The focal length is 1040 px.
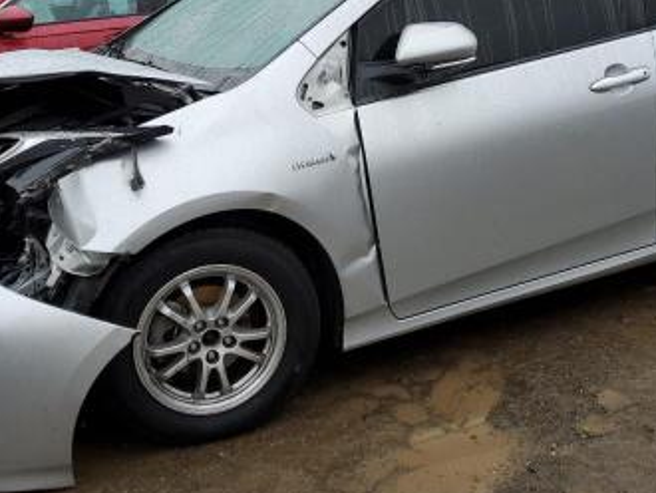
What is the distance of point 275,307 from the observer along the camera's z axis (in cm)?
334

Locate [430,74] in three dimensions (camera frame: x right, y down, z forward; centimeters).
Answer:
(35, -58, 349)

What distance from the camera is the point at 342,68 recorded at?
3439mm

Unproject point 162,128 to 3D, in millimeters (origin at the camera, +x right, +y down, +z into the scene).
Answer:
(-506, -362, 3185)

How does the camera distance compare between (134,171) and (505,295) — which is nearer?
(134,171)

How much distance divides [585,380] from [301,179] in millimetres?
1295

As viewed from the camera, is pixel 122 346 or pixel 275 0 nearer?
pixel 122 346

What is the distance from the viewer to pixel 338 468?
329 cm

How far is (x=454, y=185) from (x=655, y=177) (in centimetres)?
92

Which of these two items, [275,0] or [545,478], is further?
[275,0]

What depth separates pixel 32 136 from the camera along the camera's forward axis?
348cm

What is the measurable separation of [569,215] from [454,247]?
0.50m

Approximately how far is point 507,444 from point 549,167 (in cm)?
97

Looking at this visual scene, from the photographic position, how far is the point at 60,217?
3142mm

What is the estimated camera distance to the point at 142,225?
3.04 metres

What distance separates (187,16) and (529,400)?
207cm

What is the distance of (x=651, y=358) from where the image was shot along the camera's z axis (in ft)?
12.7

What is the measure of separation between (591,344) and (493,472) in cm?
98

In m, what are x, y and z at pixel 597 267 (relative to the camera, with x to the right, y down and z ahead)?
(1.02, 0.08, 3.92)

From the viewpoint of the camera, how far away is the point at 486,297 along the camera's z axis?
12.2 ft

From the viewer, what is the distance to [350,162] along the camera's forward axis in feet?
11.0
